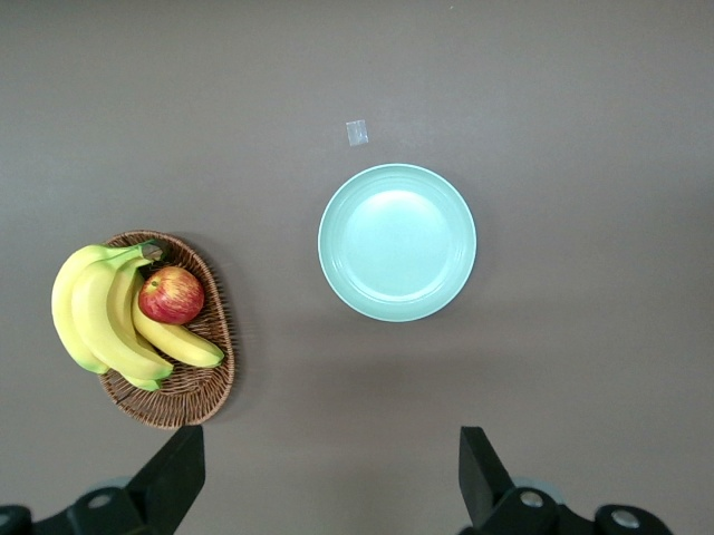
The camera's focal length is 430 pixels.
The sideways and vertical offset from the gripper's axis to the round mint-green plate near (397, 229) is 5.7 cm right and 8.3 cm up.
In the pointing direction, the distance still to close between the jaws and the round mint-green plate is 39.9 cm.
